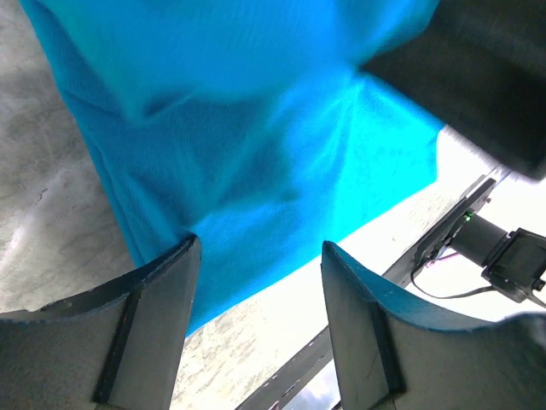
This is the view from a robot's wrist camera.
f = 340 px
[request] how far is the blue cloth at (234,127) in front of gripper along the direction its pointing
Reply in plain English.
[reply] Along the tool axis, the blue cloth at (234,127) sits beyond the tool tip by 0.022 m.
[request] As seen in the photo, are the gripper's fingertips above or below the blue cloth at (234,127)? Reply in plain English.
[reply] The gripper's fingertips appear below the blue cloth at (234,127) in the photo.
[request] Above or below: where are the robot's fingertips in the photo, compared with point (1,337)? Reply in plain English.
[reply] The robot's fingertips appear above point (1,337) in the photo.
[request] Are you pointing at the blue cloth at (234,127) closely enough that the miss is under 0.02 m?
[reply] No.
